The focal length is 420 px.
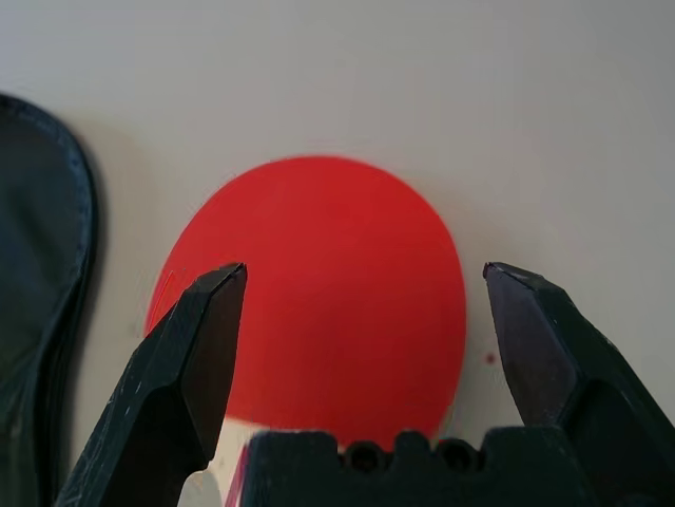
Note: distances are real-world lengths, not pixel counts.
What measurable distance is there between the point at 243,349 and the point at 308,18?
254 mm

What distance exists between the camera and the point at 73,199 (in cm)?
23.2

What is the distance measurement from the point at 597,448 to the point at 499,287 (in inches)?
1.84

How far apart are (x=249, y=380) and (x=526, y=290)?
0.398 ft

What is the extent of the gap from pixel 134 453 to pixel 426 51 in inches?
12.04

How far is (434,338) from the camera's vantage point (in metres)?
0.181

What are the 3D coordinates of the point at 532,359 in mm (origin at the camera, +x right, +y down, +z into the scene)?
(46, 24, 94)

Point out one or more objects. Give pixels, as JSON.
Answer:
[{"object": "red blade", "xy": [315, 297]}]

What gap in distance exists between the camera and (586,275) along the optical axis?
0.215 meters

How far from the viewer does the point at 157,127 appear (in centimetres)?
25.9

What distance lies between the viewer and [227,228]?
0.209m

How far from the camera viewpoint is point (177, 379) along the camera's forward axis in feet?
0.247

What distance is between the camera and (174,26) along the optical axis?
0.303m

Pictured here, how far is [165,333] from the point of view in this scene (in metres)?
0.086

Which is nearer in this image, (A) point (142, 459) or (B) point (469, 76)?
(A) point (142, 459)

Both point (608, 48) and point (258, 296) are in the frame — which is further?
point (608, 48)

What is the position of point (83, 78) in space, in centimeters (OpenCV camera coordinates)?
(-16.8, -11.8, 27.8)

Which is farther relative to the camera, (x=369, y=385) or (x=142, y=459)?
(x=369, y=385)
